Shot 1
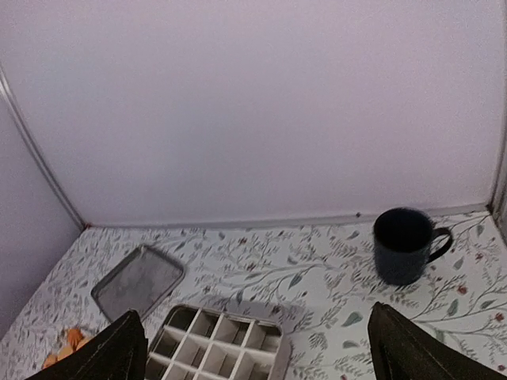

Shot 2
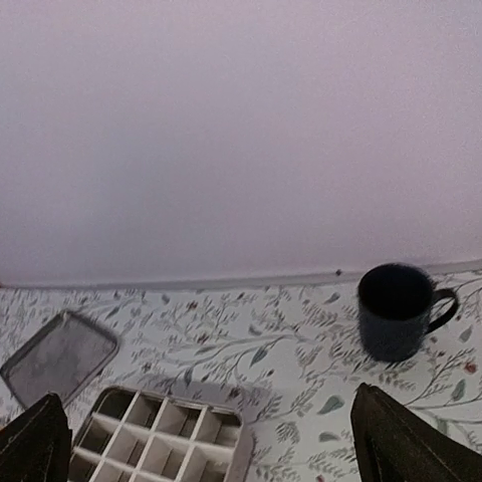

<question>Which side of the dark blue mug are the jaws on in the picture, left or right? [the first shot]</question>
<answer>left</answer>
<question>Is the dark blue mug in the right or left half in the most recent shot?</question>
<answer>right</answer>
